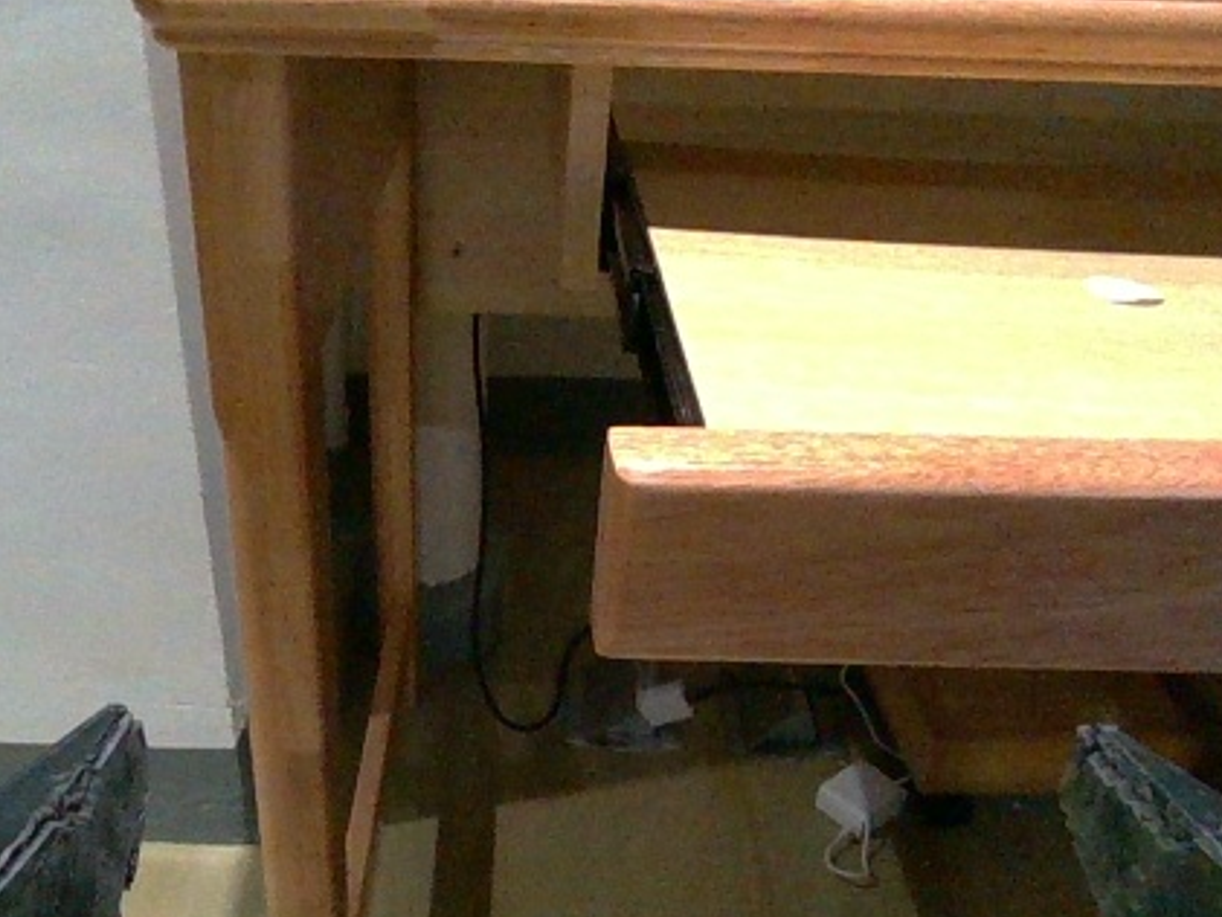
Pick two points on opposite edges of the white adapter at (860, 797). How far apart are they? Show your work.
True span ≈ 5.9 cm
Opposite edges: (837, 774), (886, 823)
Span in the image = √((886 - 837)² + (823 - 774)²) = 69 px
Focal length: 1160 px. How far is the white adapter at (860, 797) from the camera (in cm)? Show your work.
Distance = focal length × true span / span in the image = 1160 × 5.9 / 69 = 99.2 cm
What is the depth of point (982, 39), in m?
0.346
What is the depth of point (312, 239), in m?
0.447
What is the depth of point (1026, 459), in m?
0.223
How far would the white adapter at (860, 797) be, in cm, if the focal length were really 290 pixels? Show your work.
Distance = focal length × true span / span in the image = 290 × 5.9 / 69 = 24.8 cm
